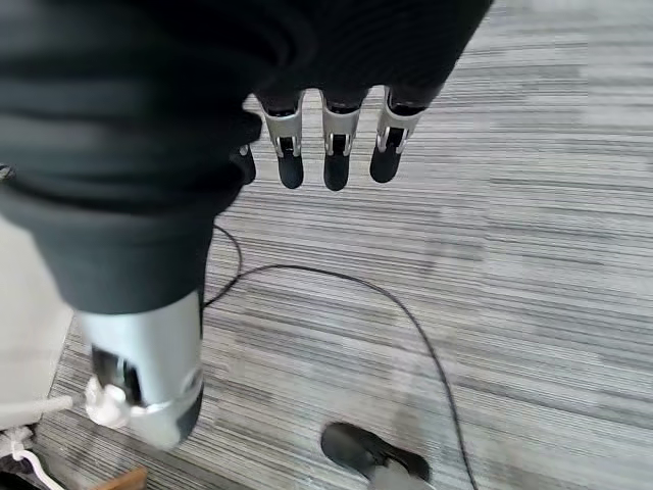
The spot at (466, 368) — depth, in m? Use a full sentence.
The estimated depth of the spot at (466, 368) from the camera is 0.536 m.
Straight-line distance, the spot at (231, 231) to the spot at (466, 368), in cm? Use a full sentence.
The estimated distance from the spot at (466, 368) to the spot at (231, 231) is 53.6 cm.
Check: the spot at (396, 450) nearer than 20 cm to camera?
no
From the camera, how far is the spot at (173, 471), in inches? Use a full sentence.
Relative to the camera, the spot at (173, 471) sits at a depth of 24.5 in.
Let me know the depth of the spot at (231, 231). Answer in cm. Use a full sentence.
From the viewpoint of this photo, the spot at (231, 231) is 72.5 cm away.
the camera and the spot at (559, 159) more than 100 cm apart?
no
